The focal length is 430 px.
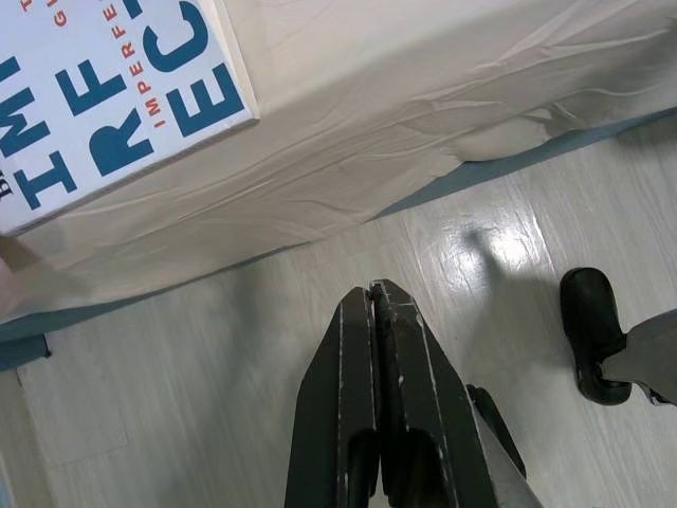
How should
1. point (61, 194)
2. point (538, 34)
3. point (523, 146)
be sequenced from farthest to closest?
point (523, 146)
point (61, 194)
point (538, 34)

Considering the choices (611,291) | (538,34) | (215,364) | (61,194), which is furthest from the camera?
(215,364)

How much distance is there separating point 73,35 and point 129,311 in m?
0.57

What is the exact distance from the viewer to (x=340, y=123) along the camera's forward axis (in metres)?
0.25

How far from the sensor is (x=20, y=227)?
0.27 m

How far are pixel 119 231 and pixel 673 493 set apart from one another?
78.0 cm

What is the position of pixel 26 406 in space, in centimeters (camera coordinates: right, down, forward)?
(-53.5, 26.9, 71.7)

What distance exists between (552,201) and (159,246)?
54.9cm

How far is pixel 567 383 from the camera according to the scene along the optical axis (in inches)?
24.36

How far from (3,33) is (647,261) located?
29.64 inches

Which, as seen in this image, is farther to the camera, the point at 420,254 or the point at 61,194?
the point at 420,254

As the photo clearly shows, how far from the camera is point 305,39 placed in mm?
229

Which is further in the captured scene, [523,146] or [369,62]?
[523,146]

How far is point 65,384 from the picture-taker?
2.361 feet

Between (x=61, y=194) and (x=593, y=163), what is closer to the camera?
(x=61, y=194)

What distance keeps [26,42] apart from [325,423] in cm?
28.4

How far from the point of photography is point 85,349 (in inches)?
28.39

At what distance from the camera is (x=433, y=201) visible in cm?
65.1

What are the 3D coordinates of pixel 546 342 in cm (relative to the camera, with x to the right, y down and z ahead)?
(30.6, 13.8, 62.5)

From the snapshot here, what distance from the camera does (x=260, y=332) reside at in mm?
688

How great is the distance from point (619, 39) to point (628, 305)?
1.642 feet

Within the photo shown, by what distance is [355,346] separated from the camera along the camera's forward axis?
0.255 ft

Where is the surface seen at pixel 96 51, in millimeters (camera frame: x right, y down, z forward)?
(-133, -109, 231)
